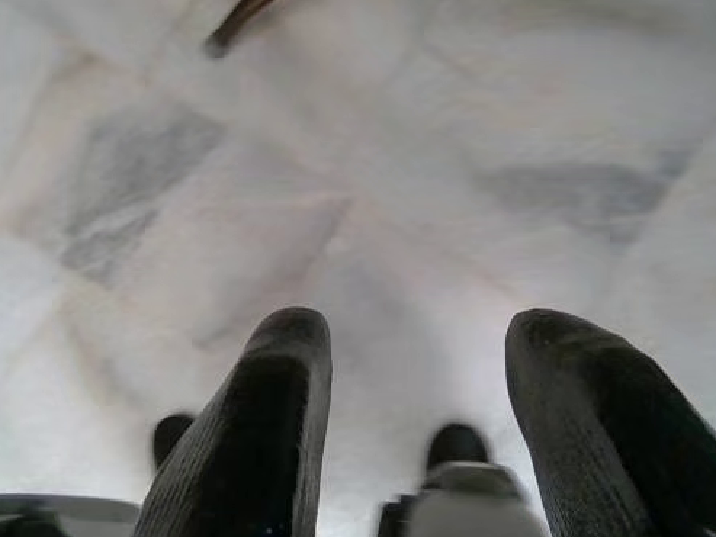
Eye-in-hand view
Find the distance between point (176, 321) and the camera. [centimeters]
67.3
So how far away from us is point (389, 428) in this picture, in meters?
0.618
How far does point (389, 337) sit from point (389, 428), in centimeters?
9.7
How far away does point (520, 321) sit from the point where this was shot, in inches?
4.0
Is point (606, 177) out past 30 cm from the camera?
Yes
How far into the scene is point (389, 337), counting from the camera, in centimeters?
63.5
